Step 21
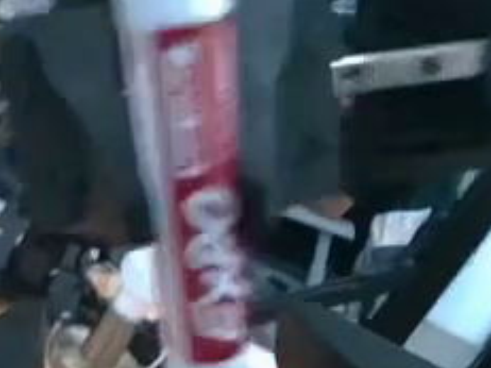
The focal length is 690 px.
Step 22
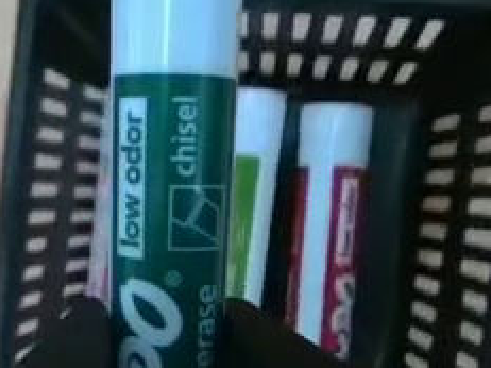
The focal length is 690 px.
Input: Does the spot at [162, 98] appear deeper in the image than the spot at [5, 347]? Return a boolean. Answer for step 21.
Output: true
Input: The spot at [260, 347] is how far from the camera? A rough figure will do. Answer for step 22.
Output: The spot at [260, 347] sits about 9 centimetres away.
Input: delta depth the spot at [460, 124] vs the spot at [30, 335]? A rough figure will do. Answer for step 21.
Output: Around 12 centimetres deeper.
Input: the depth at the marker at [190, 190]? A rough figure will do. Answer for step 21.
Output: About 12 centimetres.
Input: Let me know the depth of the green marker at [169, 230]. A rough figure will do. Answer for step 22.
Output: Its depth is about 9 centimetres.
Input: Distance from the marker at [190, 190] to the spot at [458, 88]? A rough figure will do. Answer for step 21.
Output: Around 11 centimetres, point to point.
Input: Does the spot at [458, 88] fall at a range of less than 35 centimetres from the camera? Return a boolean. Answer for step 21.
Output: true
